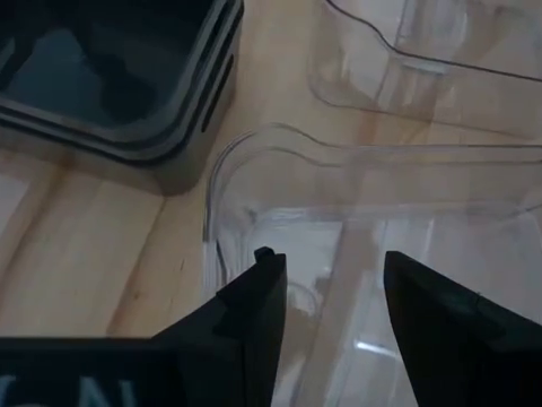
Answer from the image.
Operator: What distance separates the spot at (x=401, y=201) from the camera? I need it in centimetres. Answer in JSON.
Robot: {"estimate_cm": 31}
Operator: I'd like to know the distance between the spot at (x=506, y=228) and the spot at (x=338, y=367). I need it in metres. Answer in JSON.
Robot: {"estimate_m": 0.20}
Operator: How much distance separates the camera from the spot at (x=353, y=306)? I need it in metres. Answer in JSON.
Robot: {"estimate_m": 0.28}
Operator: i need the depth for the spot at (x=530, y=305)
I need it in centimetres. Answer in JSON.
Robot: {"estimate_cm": 29}
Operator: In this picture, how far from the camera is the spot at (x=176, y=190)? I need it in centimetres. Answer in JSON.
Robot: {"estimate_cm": 28}
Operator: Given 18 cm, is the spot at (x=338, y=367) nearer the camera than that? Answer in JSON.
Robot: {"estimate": false}
